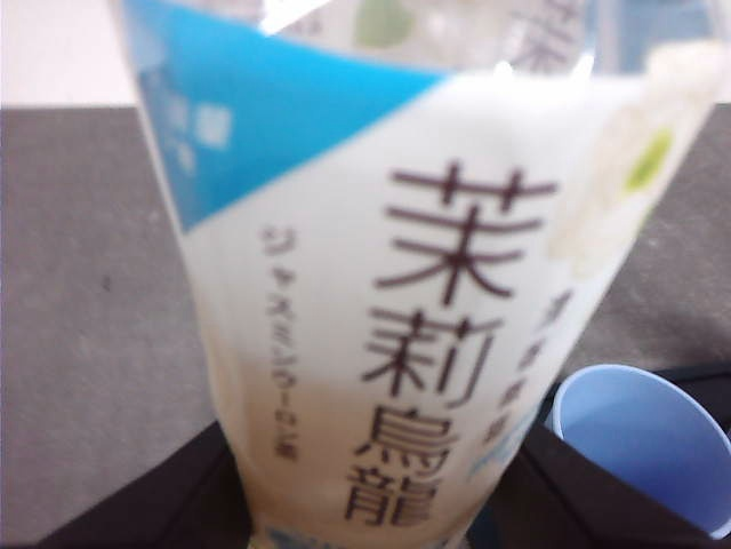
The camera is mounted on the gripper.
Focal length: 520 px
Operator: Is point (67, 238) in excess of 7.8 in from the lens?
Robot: yes
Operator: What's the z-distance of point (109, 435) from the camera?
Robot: That's 12.5 in.
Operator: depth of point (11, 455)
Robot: Estimated at 11.8 in.
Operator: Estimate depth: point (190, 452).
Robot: That's 3.6 in.
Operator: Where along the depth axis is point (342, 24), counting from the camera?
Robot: 2.8 in, roughly.
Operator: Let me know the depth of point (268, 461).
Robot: The depth is 3.1 in.
